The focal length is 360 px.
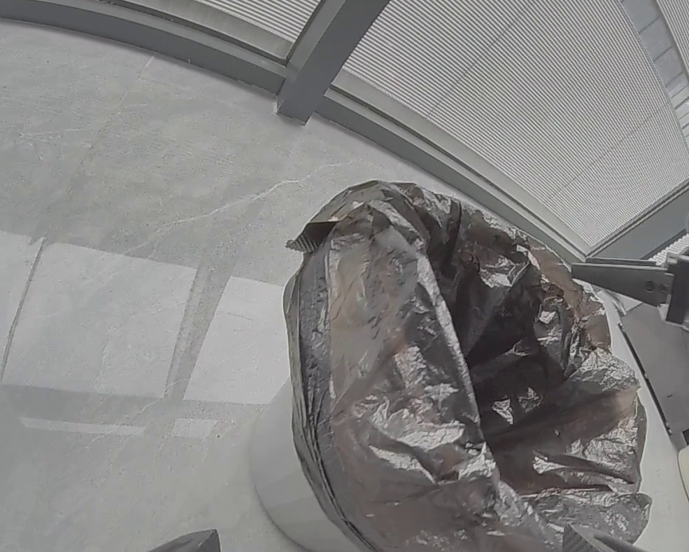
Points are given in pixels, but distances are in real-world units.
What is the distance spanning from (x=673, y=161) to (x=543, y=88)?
71.3 cm

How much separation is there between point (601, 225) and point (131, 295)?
1.57 metres

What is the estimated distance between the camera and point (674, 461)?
0.90 metres

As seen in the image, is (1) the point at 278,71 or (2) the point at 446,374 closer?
(2) the point at 446,374

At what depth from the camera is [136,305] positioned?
326mm

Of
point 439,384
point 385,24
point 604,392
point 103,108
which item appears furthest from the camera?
point 385,24

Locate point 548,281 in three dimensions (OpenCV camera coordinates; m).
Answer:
(0.145, 0.000, 0.234)

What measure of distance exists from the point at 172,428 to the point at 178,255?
190mm

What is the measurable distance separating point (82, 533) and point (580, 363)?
382mm

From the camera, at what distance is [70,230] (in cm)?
33.2

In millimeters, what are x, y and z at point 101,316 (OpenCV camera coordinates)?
(-223, 28, 301)

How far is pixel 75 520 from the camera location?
19.1 centimetres

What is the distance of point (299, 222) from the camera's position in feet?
1.75

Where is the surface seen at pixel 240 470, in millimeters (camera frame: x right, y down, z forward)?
(-95, 164, 280)

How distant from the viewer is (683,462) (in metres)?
0.88

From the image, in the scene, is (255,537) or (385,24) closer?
(255,537)

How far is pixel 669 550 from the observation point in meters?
0.56

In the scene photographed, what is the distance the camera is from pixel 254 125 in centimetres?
63.6

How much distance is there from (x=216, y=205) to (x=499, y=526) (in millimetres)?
465

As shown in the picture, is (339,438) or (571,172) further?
(571,172)

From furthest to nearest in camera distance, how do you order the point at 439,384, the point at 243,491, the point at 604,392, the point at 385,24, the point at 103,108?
the point at 385,24
the point at 103,108
the point at 243,491
the point at 604,392
the point at 439,384

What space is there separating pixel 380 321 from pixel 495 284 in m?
0.14

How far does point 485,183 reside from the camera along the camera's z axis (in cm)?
104.2
